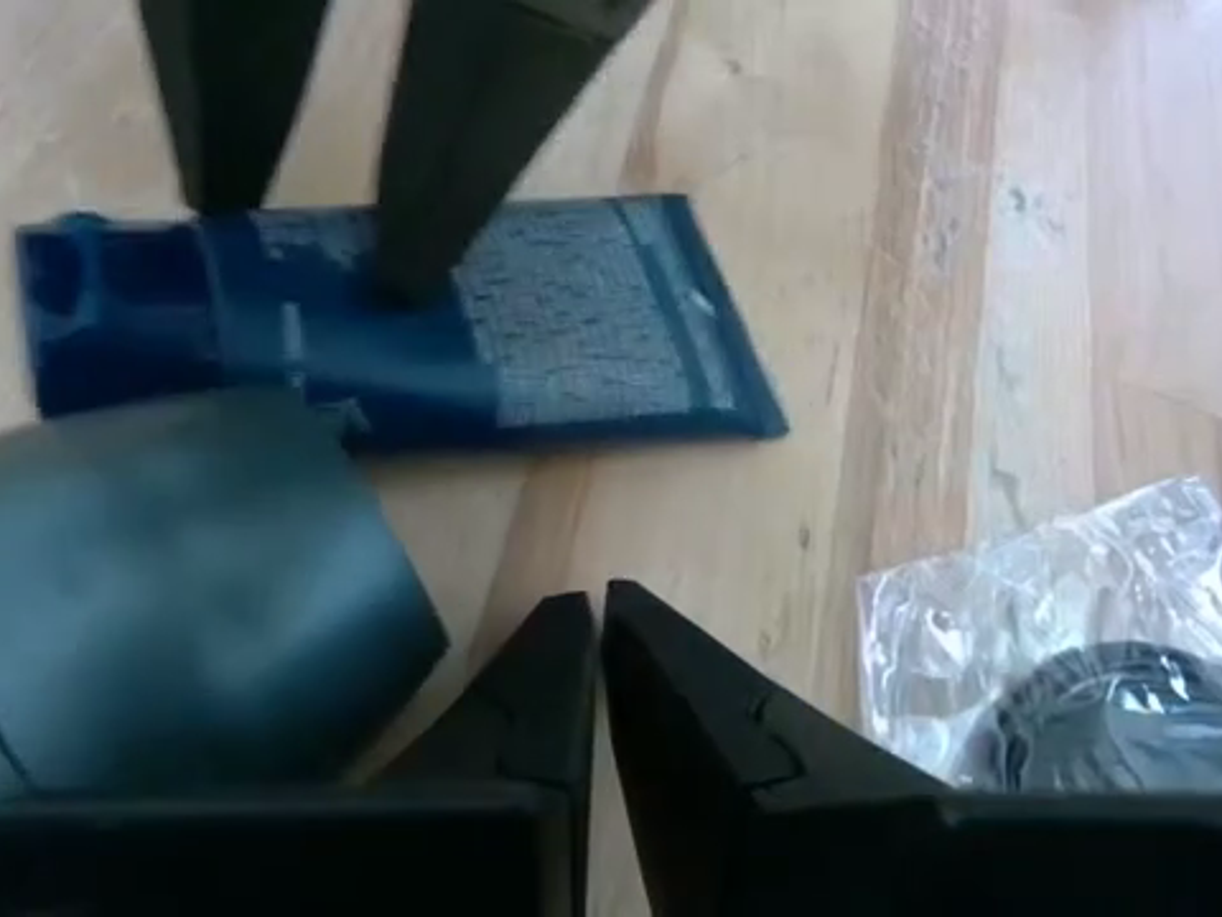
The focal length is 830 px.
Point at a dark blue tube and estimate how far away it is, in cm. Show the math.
Position in the image: (574, 347)
Endpoints: (29, 339), (739, 317)
Size in pixels = √((739 − 29)² + (339 − 317)²) = 710 px
Actual size ≈ 9.8 cm
Depth = focal length × actual size / size in pixels = 830 × 9.8 / 710 = 11.5 cm
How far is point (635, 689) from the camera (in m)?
0.087
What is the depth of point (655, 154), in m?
0.146
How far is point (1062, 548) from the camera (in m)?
0.132
